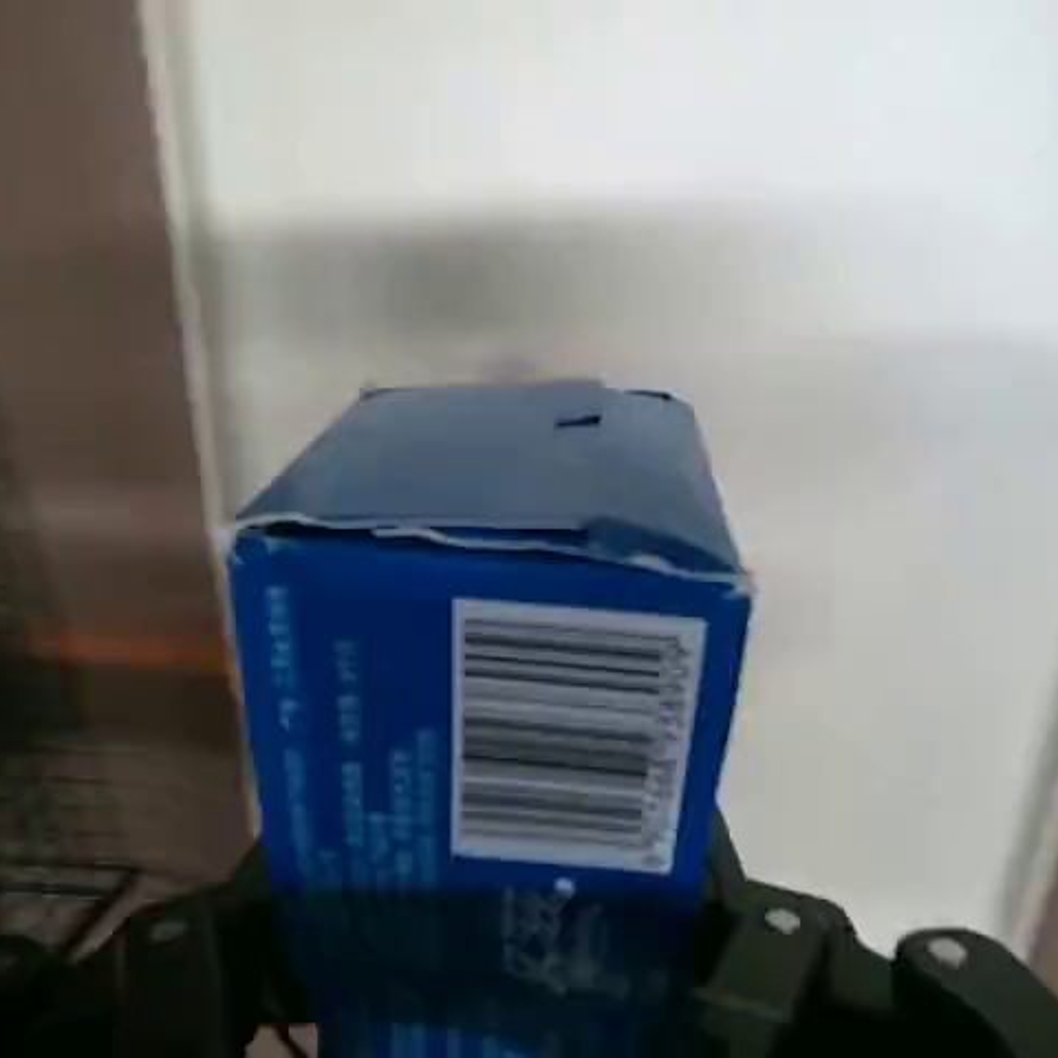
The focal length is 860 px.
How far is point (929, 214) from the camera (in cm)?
20.7
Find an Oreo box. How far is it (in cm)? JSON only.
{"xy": [492, 585], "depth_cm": 8.3}
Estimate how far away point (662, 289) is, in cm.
22.1
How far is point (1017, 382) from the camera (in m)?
0.219
